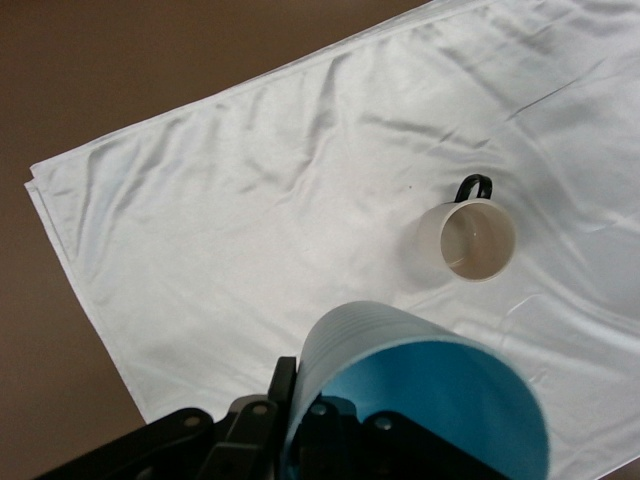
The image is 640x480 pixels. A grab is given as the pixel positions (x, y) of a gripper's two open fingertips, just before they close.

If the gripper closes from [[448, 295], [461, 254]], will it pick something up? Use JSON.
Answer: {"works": true}

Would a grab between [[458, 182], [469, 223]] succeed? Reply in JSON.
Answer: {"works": true}

